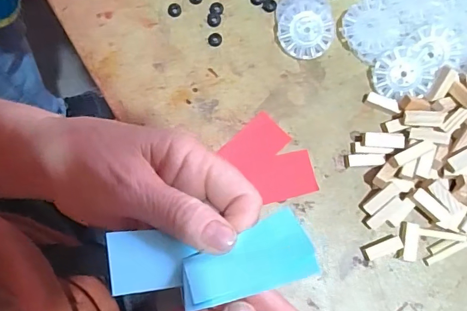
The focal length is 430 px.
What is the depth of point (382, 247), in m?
0.277
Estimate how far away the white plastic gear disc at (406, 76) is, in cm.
30.1
